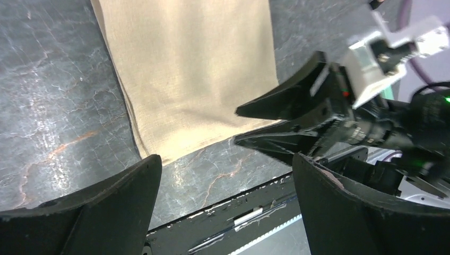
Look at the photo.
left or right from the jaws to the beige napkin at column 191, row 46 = left
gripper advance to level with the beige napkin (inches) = 8.3
